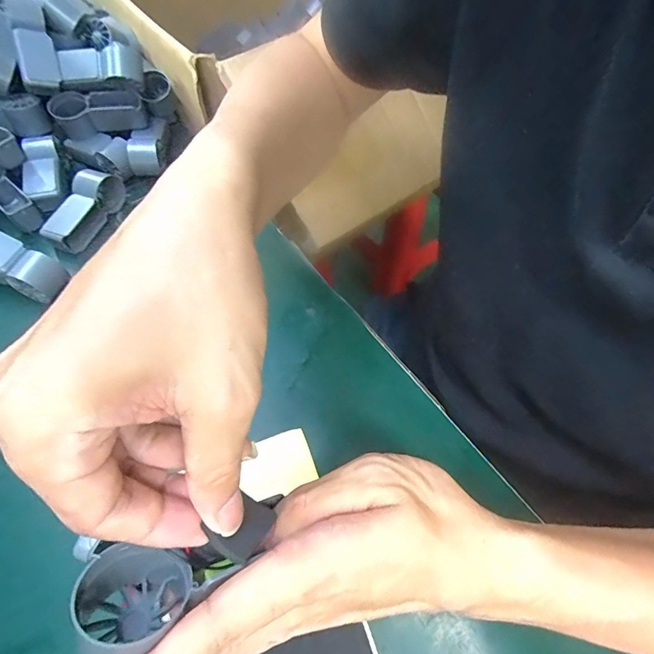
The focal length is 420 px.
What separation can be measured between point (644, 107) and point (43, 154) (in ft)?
1.82

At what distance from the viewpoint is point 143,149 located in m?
0.47

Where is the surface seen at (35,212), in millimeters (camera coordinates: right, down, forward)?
(-296, -117, 443)

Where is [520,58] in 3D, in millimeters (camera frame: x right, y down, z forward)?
(105, -145, 219)

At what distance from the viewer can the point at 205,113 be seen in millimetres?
479

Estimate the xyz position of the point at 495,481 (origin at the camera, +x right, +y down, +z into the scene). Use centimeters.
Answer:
(12.8, 11.7, 30.9)

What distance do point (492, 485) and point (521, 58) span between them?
28.0 centimetres

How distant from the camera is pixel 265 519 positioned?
0.18m

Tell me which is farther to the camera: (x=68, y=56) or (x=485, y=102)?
(x=68, y=56)

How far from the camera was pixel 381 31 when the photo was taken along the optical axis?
261 millimetres

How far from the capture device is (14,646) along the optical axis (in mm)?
269

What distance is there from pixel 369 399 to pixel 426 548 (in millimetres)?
183

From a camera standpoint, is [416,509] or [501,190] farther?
[501,190]

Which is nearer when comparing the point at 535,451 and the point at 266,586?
the point at 266,586

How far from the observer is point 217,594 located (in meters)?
0.16

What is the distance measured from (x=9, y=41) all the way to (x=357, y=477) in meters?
0.59

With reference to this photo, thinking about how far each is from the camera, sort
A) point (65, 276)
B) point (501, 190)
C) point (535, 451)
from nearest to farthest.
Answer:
point (501, 190)
point (535, 451)
point (65, 276)

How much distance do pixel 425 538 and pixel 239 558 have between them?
0.253ft

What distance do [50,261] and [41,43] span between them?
25.5cm

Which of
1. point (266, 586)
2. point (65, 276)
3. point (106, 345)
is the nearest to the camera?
point (106, 345)

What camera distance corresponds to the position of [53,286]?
40.0 cm

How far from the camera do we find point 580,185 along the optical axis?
0.22 metres

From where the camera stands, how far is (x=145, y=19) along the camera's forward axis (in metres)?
0.50
